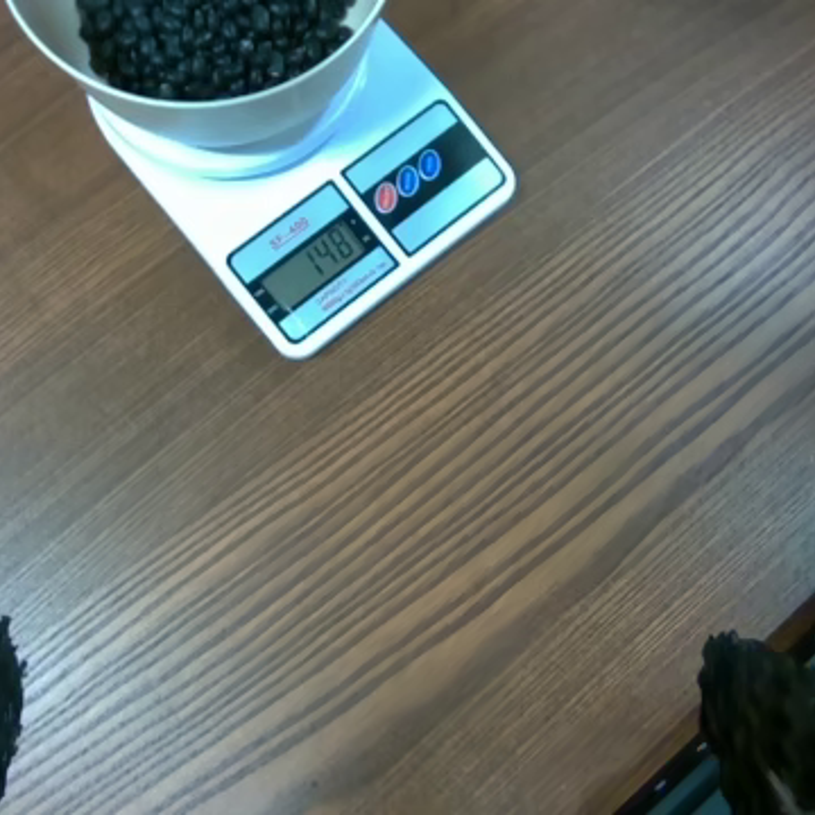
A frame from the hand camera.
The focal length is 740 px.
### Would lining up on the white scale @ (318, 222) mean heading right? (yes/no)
No

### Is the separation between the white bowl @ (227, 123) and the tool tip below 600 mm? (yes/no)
Yes

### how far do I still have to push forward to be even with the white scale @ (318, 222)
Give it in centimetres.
29.6

